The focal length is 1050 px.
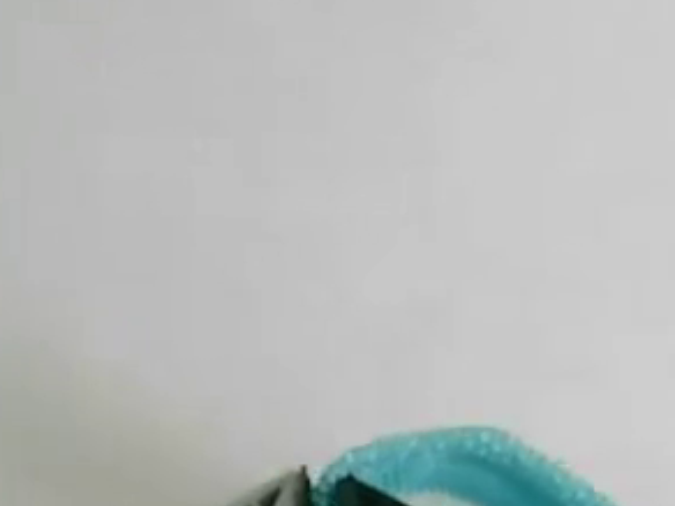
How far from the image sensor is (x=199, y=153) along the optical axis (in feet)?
1.07

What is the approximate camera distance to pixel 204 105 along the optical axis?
33.1cm

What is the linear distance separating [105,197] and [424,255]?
99 millimetres

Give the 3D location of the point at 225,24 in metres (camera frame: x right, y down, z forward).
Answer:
(-0.036, -0.073, 0.338)

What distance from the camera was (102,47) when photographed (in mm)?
331

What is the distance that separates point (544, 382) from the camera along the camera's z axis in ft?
1.06

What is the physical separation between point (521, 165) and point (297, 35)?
0.08 m

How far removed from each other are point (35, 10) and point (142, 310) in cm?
10.1

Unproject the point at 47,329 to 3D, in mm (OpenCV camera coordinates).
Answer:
(-85, 22, 308)

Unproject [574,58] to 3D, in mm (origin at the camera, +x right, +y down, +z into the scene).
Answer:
(79, -65, 350)

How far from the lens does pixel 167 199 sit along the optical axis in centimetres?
32.2

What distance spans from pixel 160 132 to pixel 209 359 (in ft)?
0.24

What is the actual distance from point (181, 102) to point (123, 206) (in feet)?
0.12

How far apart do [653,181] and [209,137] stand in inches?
5.69

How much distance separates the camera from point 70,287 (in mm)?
312

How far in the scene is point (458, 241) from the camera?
33.0 centimetres

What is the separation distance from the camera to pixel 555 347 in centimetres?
32.7

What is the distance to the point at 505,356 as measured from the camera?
0.32 meters
